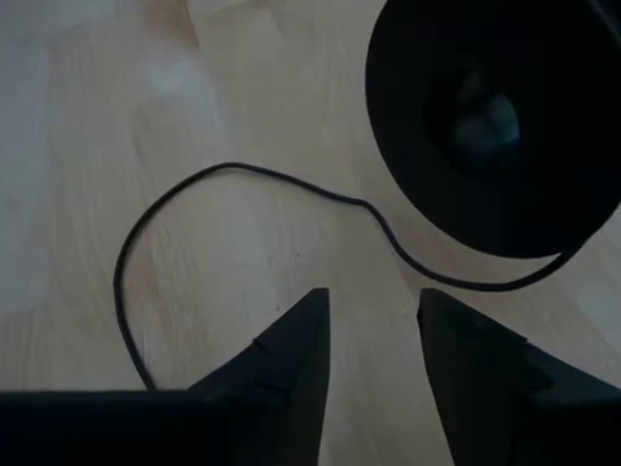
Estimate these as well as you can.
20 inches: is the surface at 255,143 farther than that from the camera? no
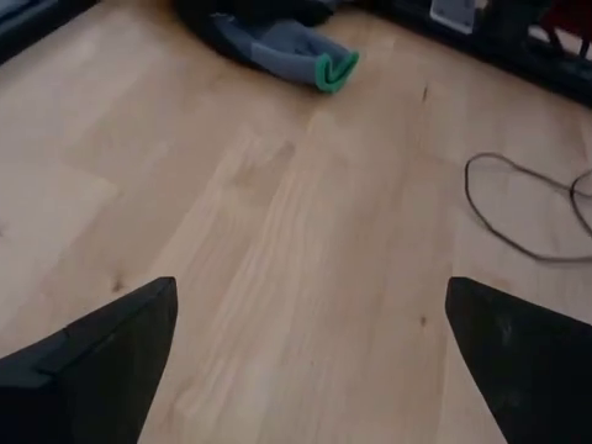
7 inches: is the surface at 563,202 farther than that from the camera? yes
